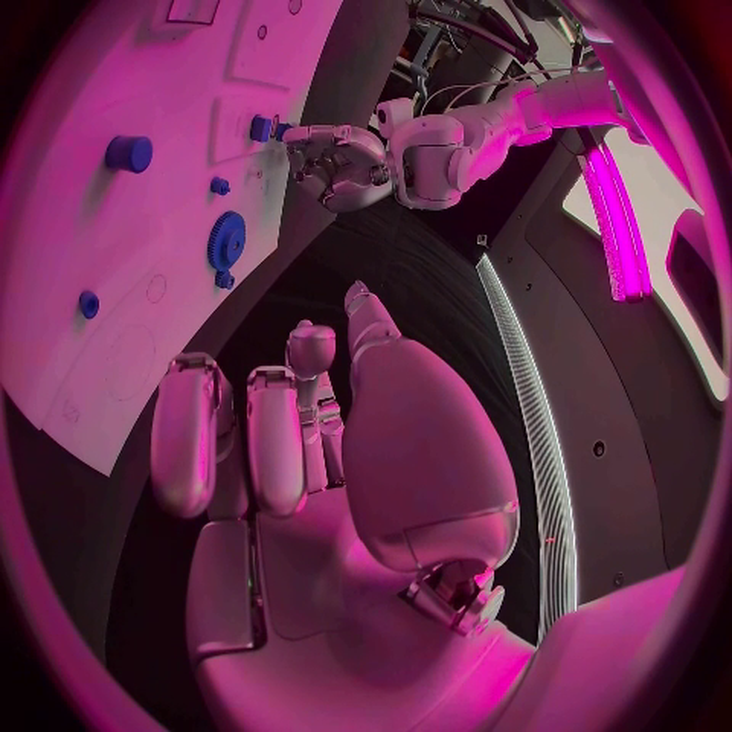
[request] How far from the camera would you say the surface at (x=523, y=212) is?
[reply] 1.95 m
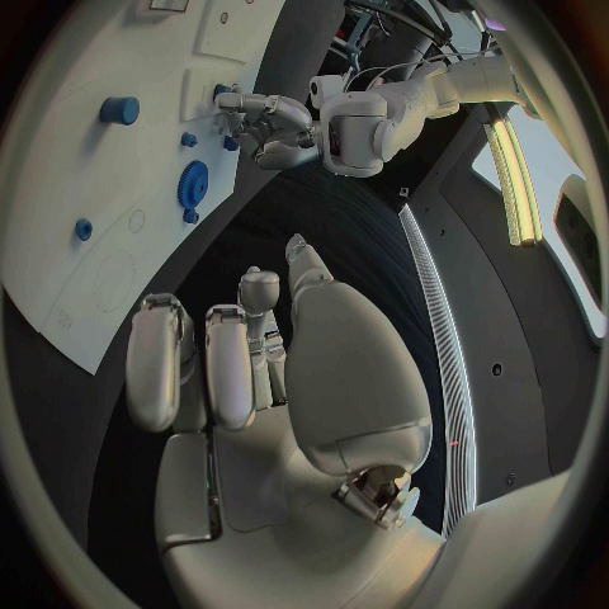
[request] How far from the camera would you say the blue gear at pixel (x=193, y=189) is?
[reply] 0.19 m
